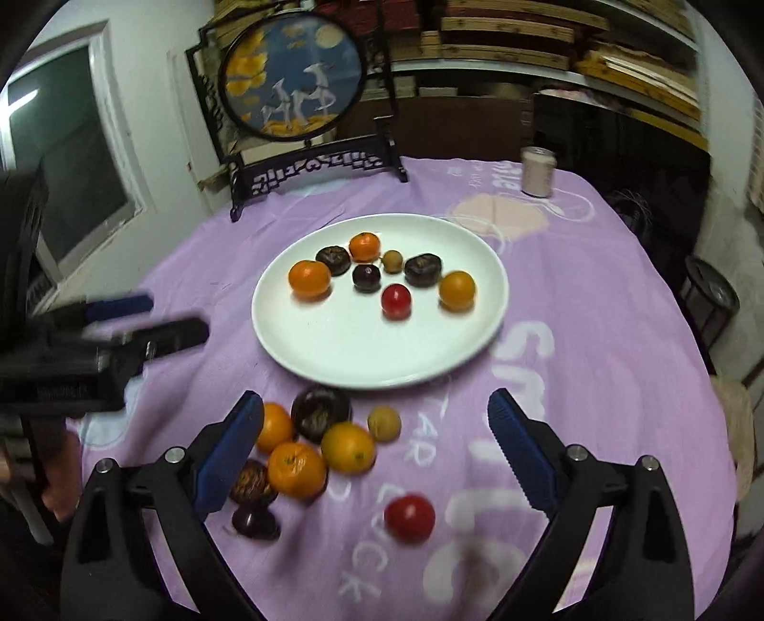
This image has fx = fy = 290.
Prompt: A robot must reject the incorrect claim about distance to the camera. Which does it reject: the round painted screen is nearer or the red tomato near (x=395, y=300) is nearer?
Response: the round painted screen is nearer

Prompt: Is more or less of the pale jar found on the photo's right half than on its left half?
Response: more

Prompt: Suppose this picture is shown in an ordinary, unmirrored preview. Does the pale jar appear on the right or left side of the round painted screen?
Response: right

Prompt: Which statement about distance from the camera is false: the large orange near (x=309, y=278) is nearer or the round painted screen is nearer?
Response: the round painted screen is nearer

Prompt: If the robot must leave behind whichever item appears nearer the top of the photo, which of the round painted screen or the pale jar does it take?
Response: the pale jar

